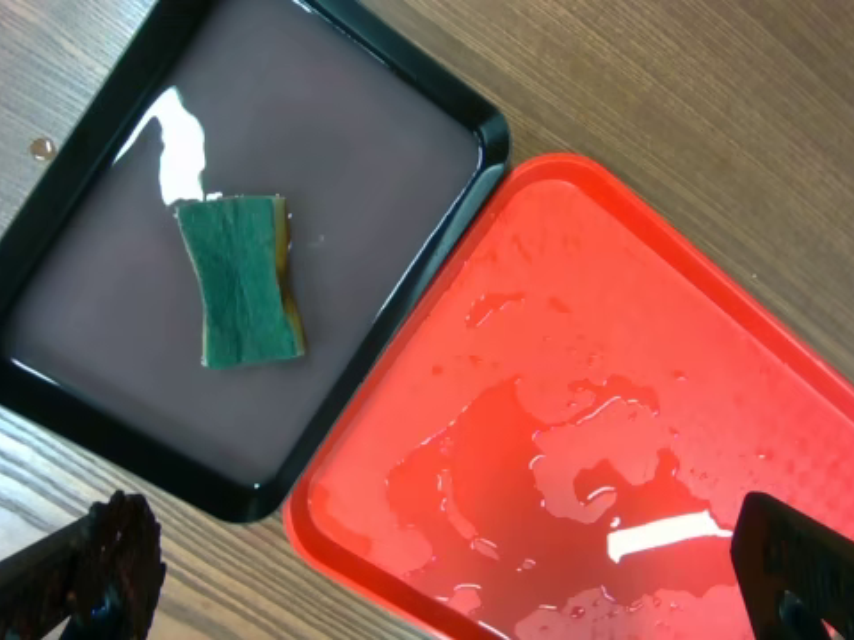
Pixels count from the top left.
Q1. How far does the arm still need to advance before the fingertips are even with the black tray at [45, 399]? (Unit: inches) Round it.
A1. 7

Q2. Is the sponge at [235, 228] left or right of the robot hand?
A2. left

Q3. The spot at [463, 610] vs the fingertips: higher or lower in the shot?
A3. lower

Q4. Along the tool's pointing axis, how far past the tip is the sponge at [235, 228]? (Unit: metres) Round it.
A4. 0.22

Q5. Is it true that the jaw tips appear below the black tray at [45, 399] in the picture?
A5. yes

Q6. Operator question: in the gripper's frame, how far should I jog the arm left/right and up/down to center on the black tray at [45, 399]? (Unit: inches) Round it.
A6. 9 left; 4 down

